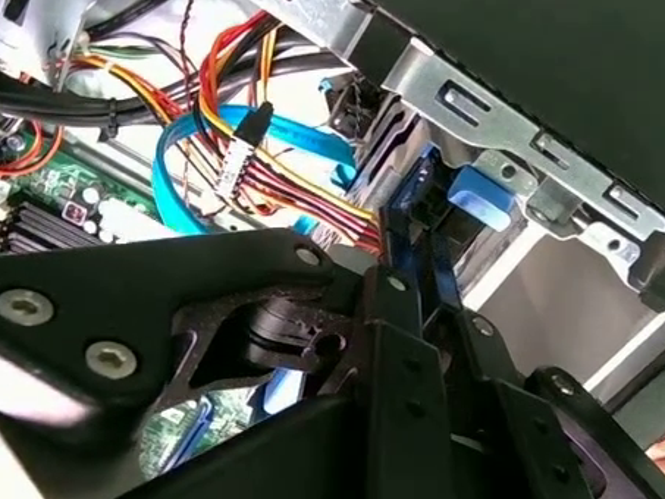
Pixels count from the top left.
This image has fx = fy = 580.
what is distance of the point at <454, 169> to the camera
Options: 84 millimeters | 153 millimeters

153 millimeters

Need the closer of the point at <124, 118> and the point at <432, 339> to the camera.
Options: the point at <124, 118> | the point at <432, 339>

the point at <432, 339>

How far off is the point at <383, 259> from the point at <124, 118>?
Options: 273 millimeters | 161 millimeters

161 millimeters

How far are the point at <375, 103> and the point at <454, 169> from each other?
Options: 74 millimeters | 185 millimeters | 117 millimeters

117 millimeters

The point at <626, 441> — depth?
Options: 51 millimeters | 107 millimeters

107 millimeters

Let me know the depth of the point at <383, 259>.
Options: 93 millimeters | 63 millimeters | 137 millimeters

137 millimeters

